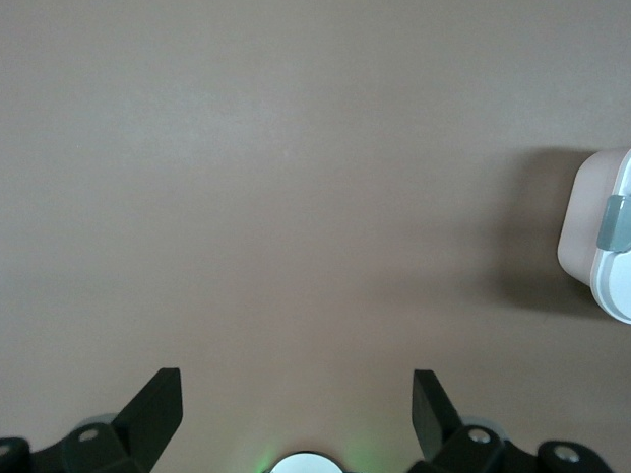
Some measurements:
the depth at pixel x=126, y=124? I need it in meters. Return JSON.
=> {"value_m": 0.611}
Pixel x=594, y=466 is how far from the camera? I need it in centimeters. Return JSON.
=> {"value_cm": 8.9}
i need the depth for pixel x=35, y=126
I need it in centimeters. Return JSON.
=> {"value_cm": 62.0}
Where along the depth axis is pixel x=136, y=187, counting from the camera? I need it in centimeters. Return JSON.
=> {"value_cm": 62.7}
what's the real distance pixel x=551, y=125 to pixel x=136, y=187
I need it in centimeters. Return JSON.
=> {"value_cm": 64.1}
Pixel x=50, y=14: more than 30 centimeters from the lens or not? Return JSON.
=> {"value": true}
